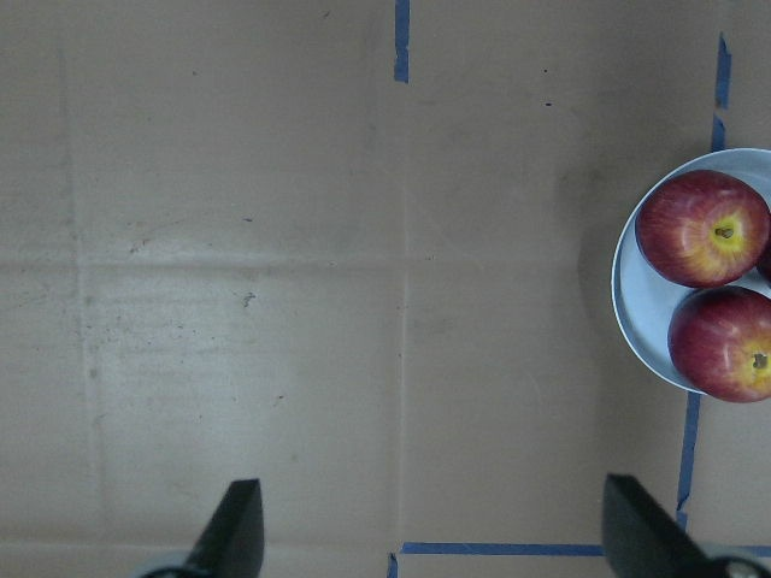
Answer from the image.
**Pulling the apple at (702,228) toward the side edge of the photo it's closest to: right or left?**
right

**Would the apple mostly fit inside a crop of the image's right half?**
yes

